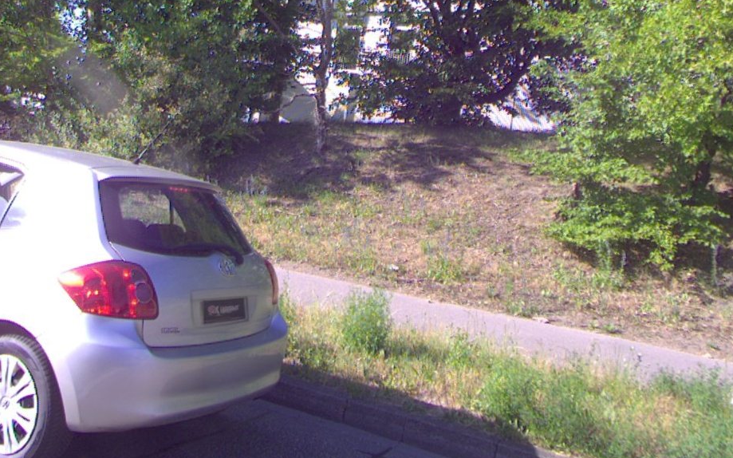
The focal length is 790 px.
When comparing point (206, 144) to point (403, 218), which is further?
point (206, 144)

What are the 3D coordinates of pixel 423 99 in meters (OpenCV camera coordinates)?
(1.09, -2.45, 15.57)

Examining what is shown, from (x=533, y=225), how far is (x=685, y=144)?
2321 mm

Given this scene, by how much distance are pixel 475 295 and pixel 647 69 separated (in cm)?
338

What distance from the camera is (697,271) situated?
1021 cm

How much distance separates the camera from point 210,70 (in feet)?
46.2

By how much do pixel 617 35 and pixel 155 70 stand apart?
7722mm

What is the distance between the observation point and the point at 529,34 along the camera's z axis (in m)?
14.1

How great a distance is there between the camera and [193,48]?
561 inches

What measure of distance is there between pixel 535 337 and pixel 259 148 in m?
8.18

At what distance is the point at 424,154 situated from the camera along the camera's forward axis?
14138mm

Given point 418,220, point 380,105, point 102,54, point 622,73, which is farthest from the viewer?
point 380,105

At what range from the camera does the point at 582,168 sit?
10.7 meters

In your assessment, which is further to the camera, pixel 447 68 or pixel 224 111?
pixel 447 68

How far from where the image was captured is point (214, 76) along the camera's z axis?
1431 cm

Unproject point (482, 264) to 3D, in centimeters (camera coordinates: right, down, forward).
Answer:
(147, 43, 1056)

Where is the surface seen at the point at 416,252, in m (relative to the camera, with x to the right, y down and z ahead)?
(0.65, 0.29, 10.93)

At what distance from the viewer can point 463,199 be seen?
1248 cm

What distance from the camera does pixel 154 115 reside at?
1302 cm

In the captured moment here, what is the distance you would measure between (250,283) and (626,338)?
18.9 feet

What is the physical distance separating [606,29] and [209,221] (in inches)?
314

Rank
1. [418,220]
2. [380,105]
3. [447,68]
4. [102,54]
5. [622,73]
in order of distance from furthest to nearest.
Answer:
[380,105], [447,68], [102,54], [418,220], [622,73]

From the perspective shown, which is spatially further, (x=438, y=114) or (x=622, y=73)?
(x=438, y=114)
